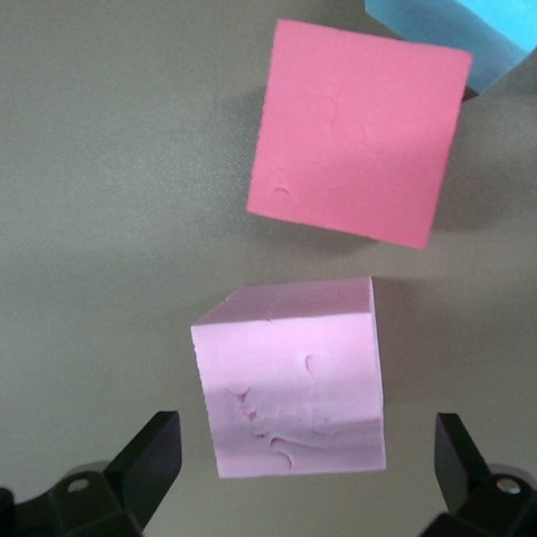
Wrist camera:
Query: Cropping away the half of the image without the pink block at column 361, row 109, which half would be kept, left or right?
Result: right
Query: Pulling the pink block at column 361, row 109 toward the side edge of the photo it's closest to: right or left?
Result: right
